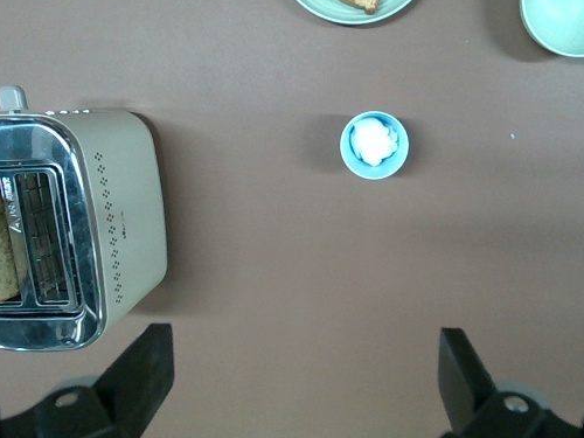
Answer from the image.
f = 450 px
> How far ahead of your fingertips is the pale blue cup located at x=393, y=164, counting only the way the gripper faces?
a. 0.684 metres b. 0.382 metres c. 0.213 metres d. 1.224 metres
b
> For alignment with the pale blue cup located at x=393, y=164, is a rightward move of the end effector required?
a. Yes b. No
a
